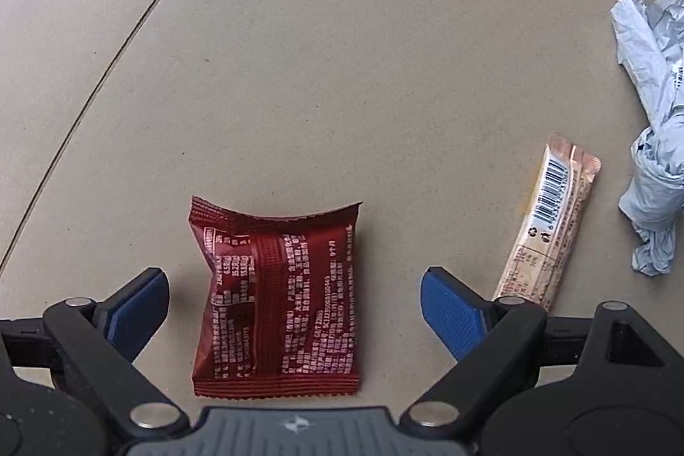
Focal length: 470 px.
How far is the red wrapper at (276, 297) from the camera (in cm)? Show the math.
Actual span: about 4.9 cm
Endpoints: (208, 297), (355, 298)
Span in the image = sqrt((355 - 208)^2 + (298 - 297)^2) = 147 px
Distance from the camera = focal length * actual span / span in the image = 470 * 4.9 / 147 = 15.7 cm
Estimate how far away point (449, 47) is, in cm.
18.0
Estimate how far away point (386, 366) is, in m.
0.157
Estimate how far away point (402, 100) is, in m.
0.174
